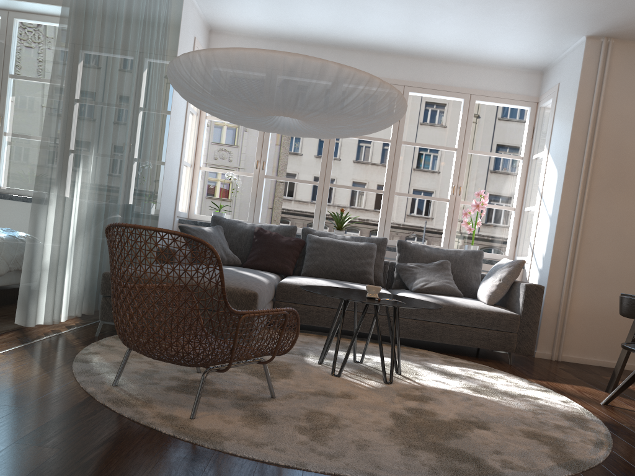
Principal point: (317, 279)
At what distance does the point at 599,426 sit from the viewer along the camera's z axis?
9.09 ft

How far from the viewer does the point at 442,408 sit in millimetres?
2719

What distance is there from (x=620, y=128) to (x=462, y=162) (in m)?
1.47

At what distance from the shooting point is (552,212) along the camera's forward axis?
16.0 ft

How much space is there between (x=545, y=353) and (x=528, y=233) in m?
24.2

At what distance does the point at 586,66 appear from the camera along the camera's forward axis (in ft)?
15.4

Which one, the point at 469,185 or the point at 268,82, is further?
the point at 469,185

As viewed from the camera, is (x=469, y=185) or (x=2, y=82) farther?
(x=469, y=185)

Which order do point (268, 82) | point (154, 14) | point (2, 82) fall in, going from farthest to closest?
point (154, 14)
point (268, 82)
point (2, 82)

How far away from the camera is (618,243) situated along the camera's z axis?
15.6 feet

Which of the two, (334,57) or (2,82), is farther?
(334,57)

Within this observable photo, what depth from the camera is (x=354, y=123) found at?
3221 millimetres

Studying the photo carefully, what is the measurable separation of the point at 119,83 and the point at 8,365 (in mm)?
2070

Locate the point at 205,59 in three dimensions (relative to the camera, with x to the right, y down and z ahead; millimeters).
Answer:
(-570, -1122, 2794)

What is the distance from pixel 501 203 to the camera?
5283cm

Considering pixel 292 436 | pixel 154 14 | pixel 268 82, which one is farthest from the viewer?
pixel 154 14

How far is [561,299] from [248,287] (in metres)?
2.91

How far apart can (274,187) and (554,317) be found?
58.1 m

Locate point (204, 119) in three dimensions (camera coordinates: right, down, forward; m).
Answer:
(-1.18, -1.67, 5.73)

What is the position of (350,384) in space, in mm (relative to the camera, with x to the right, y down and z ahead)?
(178, 565, 2939)

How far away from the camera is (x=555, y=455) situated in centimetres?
223

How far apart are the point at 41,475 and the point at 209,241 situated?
3.37 metres

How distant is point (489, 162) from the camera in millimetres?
53317
